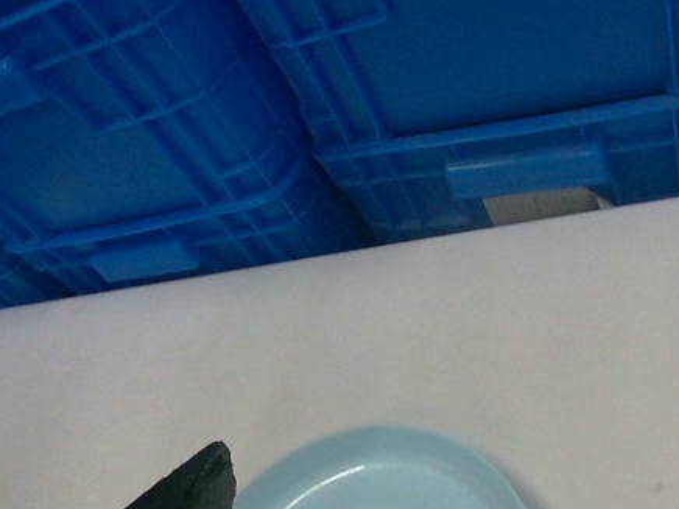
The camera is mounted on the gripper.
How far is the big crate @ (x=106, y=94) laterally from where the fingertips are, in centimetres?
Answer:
Left by 22.1 centimetres.
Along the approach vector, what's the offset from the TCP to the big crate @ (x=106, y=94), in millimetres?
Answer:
Approximately 334 millimetres.
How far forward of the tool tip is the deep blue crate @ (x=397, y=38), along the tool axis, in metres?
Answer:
Approximately 0.323 metres.
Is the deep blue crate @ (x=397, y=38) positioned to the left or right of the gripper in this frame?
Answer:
Left.
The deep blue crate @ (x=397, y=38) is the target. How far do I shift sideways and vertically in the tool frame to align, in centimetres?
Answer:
Left by 3.5 centimetres / up by 3.4 centimetres.
